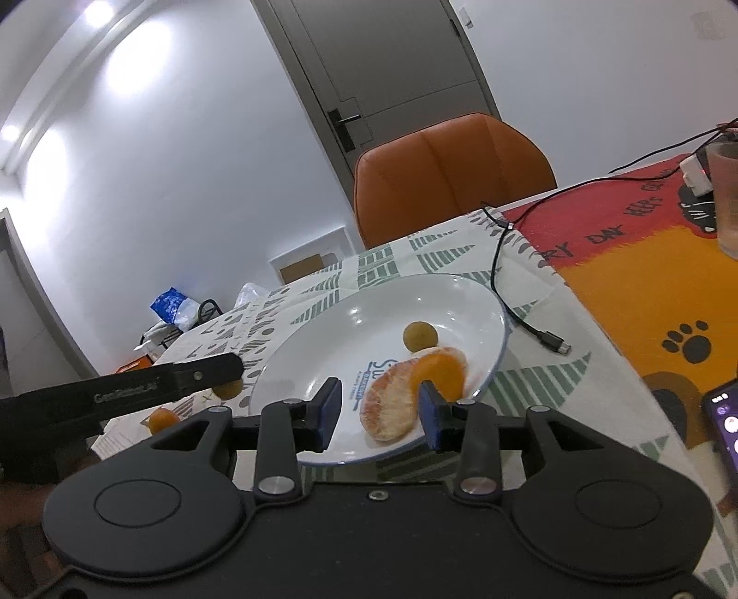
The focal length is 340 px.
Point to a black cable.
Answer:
(550,339)

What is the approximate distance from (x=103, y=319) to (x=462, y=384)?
2792 millimetres

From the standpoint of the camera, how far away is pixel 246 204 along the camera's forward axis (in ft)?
5.562

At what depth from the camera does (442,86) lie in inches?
55.80

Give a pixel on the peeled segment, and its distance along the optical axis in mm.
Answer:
(390, 408), 216 mm

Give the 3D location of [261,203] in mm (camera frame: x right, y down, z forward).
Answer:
(-618, -530, 1695)

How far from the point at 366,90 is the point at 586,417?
1.689 metres

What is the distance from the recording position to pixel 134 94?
134.2cm

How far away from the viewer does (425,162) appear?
0.763m

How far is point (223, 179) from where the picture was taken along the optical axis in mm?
1627

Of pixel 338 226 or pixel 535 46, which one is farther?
pixel 338 226

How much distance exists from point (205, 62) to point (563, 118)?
1.728 m

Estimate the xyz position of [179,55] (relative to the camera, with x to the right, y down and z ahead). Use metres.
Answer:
(-1.091, -1.370, 1.275)

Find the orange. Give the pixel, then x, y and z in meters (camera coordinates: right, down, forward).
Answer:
[443,371], at (0.037, 0.039, 0.194)

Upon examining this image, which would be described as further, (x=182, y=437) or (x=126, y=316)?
(x=126, y=316)

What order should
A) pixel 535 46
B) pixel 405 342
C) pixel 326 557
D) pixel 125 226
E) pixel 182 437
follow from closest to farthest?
pixel 326 557
pixel 182 437
pixel 405 342
pixel 535 46
pixel 125 226

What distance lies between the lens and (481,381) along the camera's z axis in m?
0.180

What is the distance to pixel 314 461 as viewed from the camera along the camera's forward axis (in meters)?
0.175

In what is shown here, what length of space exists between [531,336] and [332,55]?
1693 millimetres

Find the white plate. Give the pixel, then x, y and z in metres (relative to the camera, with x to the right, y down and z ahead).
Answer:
(489, 302), at (0.081, -0.001, 0.242)

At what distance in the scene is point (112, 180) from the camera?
1565mm

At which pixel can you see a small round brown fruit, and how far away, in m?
(420, 335), 0.266 m
